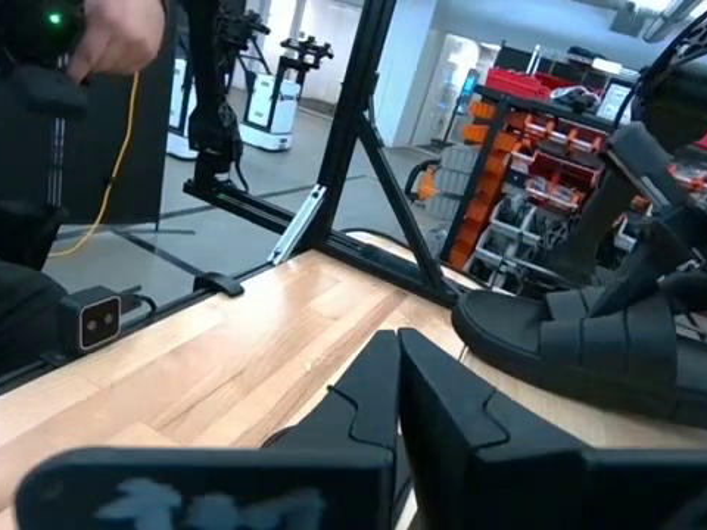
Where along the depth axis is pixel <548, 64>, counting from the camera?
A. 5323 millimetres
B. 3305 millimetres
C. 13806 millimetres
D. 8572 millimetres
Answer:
B
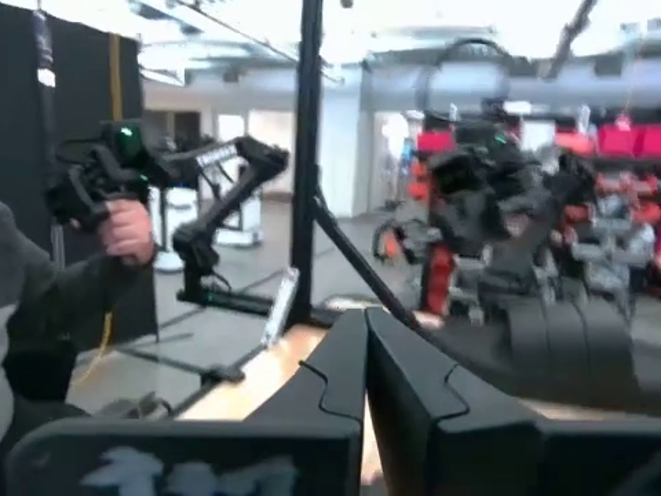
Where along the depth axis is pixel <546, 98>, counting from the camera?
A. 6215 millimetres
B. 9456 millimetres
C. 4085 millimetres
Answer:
C
